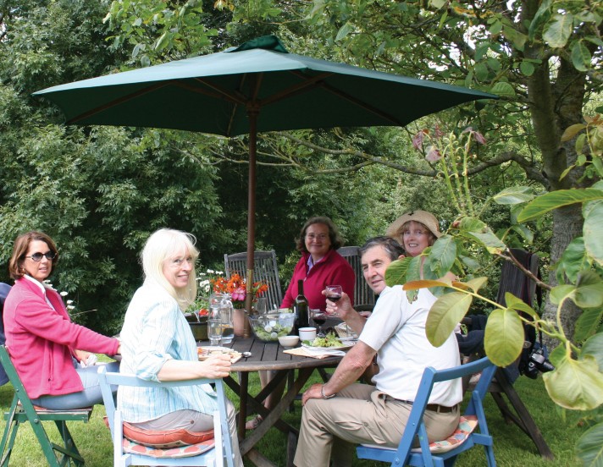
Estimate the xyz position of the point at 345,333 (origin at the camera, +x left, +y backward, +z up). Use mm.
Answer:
(-223, -2906, -513)

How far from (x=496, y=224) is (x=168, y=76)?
790 cm

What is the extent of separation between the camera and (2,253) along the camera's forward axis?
8016mm

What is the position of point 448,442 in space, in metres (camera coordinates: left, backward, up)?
(-0.58, -2.24, -0.83)

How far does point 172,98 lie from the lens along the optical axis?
3.67 metres

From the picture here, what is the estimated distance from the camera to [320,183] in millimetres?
9539

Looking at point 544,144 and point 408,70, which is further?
point 408,70

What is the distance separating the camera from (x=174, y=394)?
220cm

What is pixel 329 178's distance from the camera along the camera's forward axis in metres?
9.78

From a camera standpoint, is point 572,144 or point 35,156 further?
point 35,156

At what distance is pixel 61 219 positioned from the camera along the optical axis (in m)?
8.19

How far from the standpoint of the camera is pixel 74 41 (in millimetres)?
9305

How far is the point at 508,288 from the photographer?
355cm

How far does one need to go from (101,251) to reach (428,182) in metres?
5.66

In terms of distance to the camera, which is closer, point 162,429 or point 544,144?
point 162,429

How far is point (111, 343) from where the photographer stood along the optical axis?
2742 millimetres

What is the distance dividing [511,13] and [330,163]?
5616 millimetres

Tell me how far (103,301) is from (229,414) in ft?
23.1

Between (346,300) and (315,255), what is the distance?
1663mm

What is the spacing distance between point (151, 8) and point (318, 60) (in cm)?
190

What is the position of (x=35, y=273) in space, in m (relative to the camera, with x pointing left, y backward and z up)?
(1.37, -2.95, -0.21)

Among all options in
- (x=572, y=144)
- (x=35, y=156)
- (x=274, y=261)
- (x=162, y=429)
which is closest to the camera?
(x=162, y=429)

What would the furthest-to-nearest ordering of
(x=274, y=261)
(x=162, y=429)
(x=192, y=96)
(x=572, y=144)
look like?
(x=274, y=261), (x=572, y=144), (x=192, y=96), (x=162, y=429)
